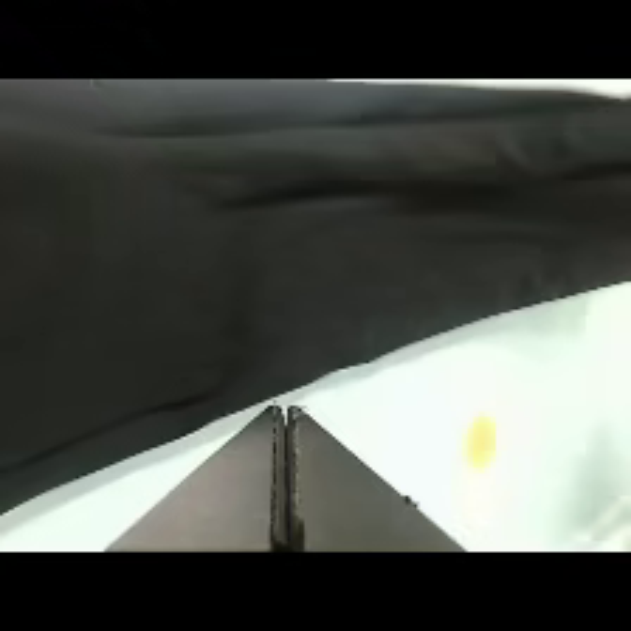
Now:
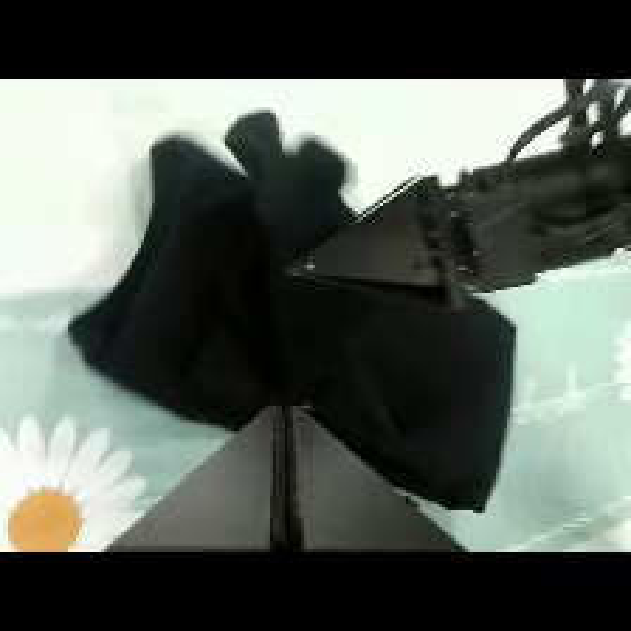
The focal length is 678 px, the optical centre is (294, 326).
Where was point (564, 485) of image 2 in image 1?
[614, 481]
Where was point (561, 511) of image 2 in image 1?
[612, 511]
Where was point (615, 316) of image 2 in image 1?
out of view
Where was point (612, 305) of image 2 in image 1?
out of view
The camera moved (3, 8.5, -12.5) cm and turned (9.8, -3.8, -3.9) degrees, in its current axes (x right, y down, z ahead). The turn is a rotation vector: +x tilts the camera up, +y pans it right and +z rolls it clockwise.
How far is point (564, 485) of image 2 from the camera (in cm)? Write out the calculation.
Match in image 1: (614, 481)
Lens distortion: small
Without the rotation = (614, 481) rotated by (-9.8, 3.8, 3.9) degrees = (676, 643)
Shift in y = 643 - 485 = 158 px
Pixels from centre = 643 - 326 = 317 px
Depth = (focal length * move down - pixels from centre * move ahead) / shift = (678 * 8.5 - 317 * (-12.5)) / 158 = (5763 - (-3962.5)) / 158 = 9725.5 / 158 = 61.6 cm
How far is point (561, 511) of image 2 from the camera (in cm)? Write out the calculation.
Match in image 1: (612, 511)
Lens distortion: small
Without the rotation = (612, 511) rotated by (-9.8, 3.8, 3.9) degrees = (674, 678)
Shift in y = 678 - 511 = 167 px
Pixels from centre = 678 - 326 = 352 px
Depth = (focal length * move down - pixels from centre * move ahead) / shift = (678 * 8.5 - 352 * (-12.5)) / 167 = (5763 - (-4400)) / 167 = 10163 / 167 = 60.9 cm
